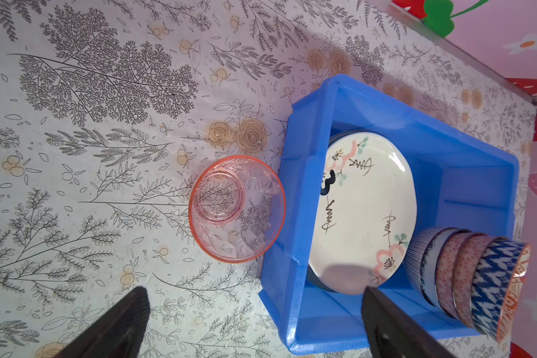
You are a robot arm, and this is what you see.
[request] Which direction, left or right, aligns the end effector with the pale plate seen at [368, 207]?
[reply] With respect to the fingers, the pale plate is located on the right.
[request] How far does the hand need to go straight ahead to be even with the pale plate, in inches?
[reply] The approach depth from the fingertips to the pale plate is about 8 inches.
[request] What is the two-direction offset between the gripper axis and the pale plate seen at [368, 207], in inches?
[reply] The in-plane displacement from the gripper axis to the pale plate seen at [368, 207] amounts to 6 inches to the right and 4 inches down.
